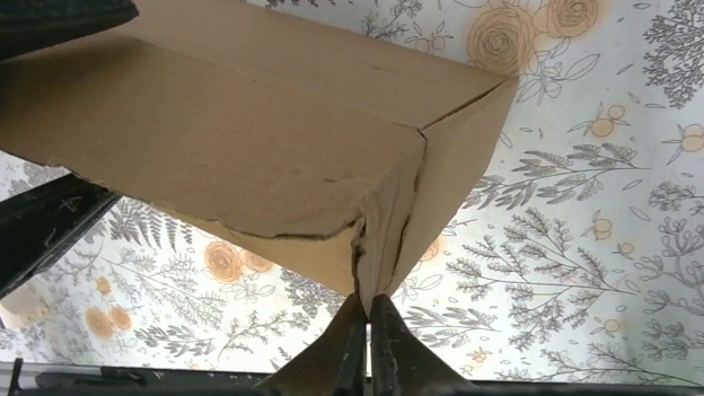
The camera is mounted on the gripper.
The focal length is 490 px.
<question>How big is the gap between the gripper tips and the cardboard located at (301, 134)? Give it in centimetres. Digits only.</question>
<answer>5.4</answer>
